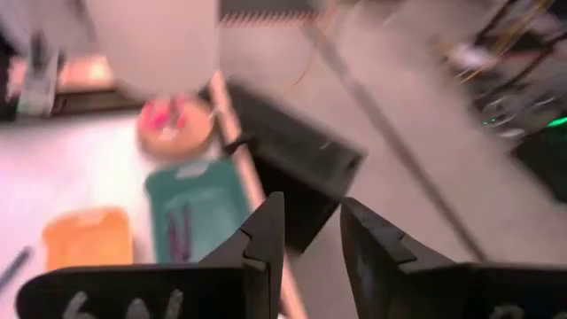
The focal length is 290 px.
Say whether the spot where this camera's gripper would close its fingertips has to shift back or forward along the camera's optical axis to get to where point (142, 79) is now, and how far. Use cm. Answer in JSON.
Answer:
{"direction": "forward", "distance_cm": 26.7}

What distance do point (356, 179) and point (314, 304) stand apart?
2.523 feet

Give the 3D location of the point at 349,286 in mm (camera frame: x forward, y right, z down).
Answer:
(1339, 294, 593)

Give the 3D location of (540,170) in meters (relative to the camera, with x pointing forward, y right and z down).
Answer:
(1.971, 1.766, 0.072)

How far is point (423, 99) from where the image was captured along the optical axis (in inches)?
94.94

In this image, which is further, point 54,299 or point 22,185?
point 22,185

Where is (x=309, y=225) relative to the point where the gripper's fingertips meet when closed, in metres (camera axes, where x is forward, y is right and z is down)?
(0.969, 0.075, 0.227)

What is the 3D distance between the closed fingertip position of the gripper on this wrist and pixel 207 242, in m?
0.40

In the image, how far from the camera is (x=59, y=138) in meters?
0.52

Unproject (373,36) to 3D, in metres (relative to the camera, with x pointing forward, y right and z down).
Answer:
(2.871, 0.871, -1.241)

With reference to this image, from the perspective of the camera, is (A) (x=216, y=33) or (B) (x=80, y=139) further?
(B) (x=80, y=139)

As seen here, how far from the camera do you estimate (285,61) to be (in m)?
2.29

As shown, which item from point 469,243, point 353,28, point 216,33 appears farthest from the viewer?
point 353,28

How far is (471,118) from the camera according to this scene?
2.40 m

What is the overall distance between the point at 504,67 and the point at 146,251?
11.303ft

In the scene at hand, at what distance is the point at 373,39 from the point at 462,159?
1.48m

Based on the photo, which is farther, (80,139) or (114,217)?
(80,139)

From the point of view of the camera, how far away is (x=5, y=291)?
0.38 meters

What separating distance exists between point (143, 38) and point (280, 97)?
173.3cm

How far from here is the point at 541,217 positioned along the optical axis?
1861 mm

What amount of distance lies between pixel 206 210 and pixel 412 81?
8.293 ft

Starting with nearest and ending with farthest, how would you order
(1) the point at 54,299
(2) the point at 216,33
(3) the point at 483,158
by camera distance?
(1) the point at 54,299 < (2) the point at 216,33 < (3) the point at 483,158

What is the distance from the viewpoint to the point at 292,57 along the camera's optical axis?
7.722 feet

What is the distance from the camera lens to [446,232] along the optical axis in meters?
1.63

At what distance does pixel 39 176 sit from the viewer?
0.47 m

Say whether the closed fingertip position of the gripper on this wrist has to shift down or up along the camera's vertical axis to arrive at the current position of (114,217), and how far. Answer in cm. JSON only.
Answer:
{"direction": "down", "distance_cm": 6.6}

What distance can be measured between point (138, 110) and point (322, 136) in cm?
62.5
